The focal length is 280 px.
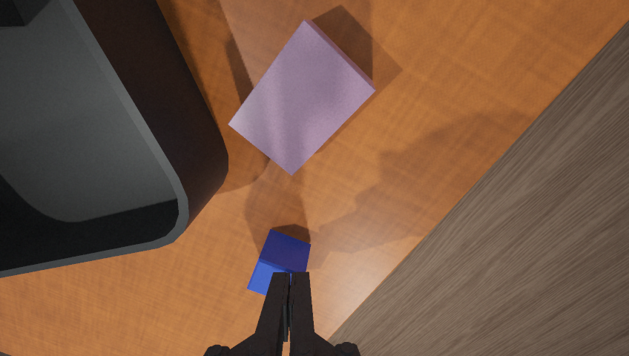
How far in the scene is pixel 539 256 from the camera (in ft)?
2.968

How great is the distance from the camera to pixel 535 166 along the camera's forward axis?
0.764m

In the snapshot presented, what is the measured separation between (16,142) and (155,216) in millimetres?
94

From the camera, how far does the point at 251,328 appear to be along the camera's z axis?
228 millimetres

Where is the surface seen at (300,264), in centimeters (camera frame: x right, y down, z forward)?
(-0.8, 4.9, 15.8)

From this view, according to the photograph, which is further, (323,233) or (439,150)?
(323,233)

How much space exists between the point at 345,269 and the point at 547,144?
2.687 feet

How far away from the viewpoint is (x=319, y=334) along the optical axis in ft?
0.723

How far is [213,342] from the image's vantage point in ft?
0.801

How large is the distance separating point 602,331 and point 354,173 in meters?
1.476

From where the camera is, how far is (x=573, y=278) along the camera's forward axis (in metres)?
0.929

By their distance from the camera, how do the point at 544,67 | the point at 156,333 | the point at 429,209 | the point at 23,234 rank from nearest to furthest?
the point at 544,67 < the point at 429,209 < the point at 23,234 < the point at 156,333

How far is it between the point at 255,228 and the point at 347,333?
1234 millimetres

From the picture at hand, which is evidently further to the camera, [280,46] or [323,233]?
[323,233]

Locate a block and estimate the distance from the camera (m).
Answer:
[278,259], 0.155 m

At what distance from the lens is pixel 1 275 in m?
0.158

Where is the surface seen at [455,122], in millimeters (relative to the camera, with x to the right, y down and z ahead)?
(66, -26, 130)

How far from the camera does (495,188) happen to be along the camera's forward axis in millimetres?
808
